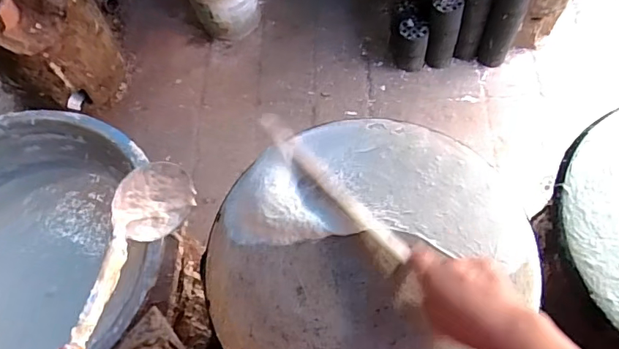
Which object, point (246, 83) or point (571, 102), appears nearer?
point (571, 102)

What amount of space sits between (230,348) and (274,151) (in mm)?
238

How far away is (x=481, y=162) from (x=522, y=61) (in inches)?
49.88

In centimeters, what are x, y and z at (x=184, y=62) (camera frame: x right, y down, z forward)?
(-46.3, -41.8, 185.9)

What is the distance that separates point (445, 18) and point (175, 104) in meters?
0.973

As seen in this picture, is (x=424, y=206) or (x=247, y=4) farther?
(x=247, y=4)

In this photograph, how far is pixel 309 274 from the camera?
0.537 m

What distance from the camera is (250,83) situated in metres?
1.774

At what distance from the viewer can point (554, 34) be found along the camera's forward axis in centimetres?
174.7

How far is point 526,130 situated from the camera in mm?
1519

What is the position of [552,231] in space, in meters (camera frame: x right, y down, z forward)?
(0.304, 0.071, 0.580)

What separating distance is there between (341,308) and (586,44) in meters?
1.792

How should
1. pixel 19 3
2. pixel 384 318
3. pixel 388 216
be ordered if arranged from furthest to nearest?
pixel 19 3, pixel 388 216, pixel 384 318

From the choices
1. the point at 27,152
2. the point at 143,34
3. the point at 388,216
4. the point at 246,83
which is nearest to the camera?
the point at 388,216

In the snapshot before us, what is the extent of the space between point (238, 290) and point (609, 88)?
60.52 inches

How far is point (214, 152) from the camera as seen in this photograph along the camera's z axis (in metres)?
1.686

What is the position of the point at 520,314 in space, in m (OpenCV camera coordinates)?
(0.176, 0.116, 0.385)

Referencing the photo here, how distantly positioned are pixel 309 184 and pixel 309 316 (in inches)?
6.21

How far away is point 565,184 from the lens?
1.862 feet

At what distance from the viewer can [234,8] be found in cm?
175.9

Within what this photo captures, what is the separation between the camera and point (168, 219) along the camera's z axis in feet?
1.929

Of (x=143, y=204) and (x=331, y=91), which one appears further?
(x=331, y=91)

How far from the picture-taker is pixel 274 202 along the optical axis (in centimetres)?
57.0
